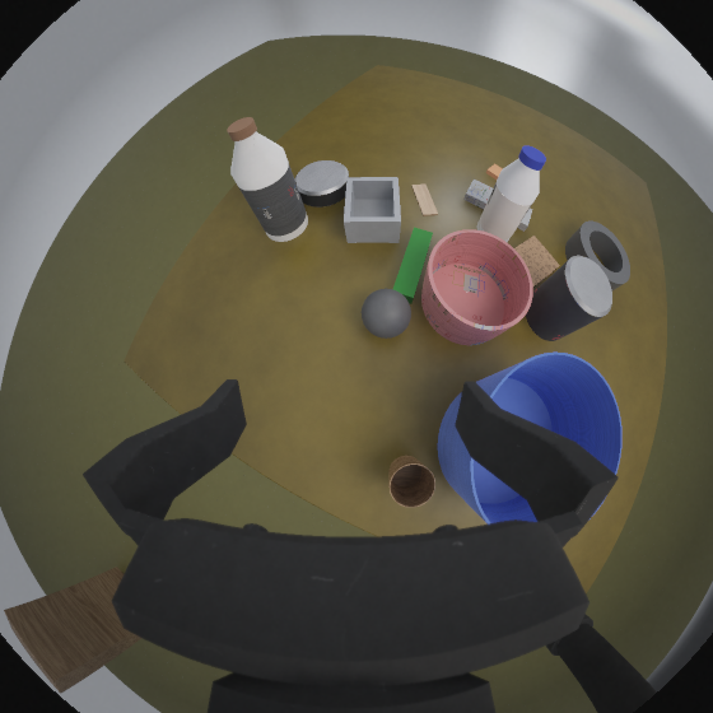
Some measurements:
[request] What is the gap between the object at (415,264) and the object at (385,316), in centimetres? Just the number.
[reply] 0.5
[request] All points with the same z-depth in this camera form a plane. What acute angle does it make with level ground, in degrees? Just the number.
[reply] 13
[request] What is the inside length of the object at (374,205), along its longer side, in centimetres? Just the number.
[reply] 7.0
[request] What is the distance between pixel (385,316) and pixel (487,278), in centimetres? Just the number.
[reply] 16.7
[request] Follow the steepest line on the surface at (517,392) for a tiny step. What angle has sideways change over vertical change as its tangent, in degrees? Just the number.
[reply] 90
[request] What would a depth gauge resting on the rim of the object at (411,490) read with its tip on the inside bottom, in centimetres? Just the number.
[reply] 6.7
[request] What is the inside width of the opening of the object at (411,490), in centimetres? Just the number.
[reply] 4.1
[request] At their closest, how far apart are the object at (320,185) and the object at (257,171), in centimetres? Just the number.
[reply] 0.9
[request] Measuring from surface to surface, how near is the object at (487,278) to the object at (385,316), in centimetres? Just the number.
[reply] 2.0
